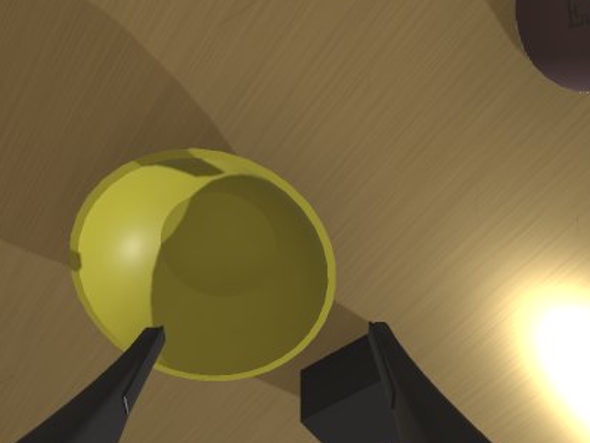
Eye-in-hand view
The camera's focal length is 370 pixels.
1. What distance separates the surface at (407, 319) from the camera (millimetres)?
185
2. For this image, determine the depth of the bowl located at (204, 263). (Unit: millimetres)
170
3. Tell me the distance between the camera and the block located at (348, 405). (Unit: millimetres)
165
